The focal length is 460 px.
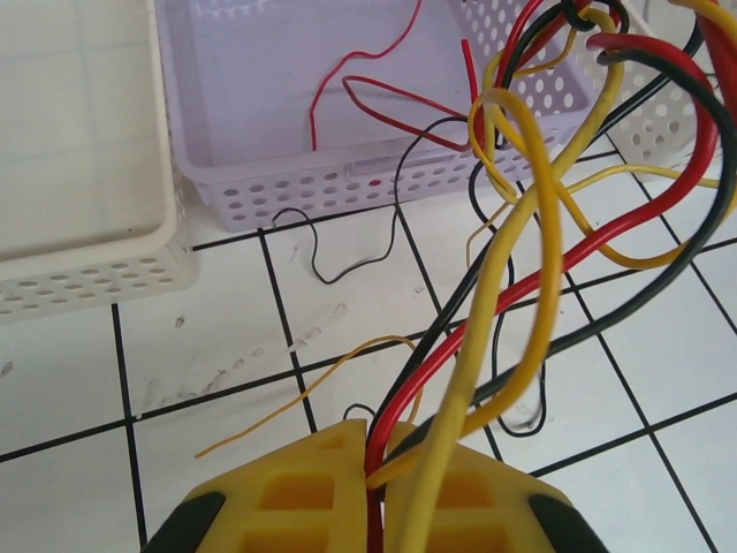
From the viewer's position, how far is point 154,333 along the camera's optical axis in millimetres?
279

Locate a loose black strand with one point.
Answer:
(337, 278)

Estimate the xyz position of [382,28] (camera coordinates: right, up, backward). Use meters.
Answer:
(0.015, 0.223, -0.402)

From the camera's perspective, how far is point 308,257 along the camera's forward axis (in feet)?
1.016

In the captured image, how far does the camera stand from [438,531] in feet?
0.187

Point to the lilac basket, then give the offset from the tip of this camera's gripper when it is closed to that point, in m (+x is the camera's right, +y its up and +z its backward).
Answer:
(288,190), offset (-0.048, 0.087, -0.177)

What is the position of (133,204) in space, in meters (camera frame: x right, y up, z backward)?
(-0.160, 0.051, -0.311)

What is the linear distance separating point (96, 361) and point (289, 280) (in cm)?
12.5

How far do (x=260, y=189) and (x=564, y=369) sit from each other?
22.1 centimetres

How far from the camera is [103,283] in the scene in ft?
0.826

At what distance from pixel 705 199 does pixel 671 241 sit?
0.056m

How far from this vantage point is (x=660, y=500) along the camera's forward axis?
0.875ft

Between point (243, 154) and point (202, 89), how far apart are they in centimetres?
7.2

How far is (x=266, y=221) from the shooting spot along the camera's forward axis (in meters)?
0.305

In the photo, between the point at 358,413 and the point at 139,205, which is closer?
the point at 358,413

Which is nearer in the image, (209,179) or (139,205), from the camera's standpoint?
(209,179)

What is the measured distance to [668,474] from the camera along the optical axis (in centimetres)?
27.3

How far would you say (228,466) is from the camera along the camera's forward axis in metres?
0.254

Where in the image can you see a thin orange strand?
(312, 387)

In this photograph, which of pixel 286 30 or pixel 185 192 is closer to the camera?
pixel 185 192
